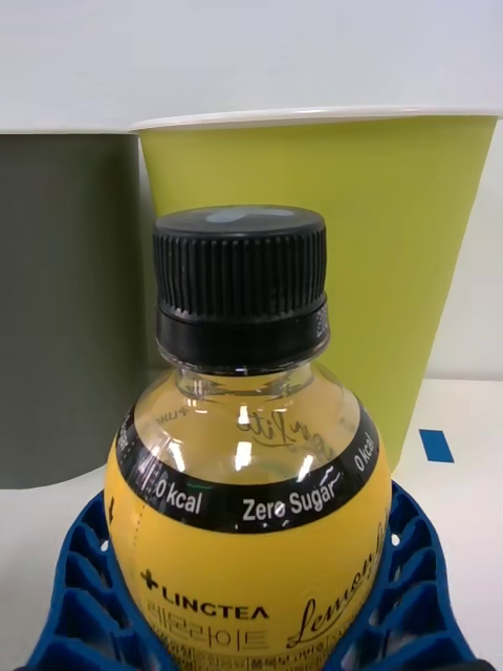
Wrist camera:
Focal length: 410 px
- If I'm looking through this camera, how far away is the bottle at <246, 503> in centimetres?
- 8.0cm
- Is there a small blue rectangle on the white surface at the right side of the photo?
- Yes, a small blue rectangle is on the white surface at the right.
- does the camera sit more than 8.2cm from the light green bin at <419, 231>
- Yes
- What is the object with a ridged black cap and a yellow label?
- It is a drink bottle.
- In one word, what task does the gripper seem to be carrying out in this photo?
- Grasping
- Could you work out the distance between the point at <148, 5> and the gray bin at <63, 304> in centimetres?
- 24.2cm
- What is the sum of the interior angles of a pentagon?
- 540 degrees
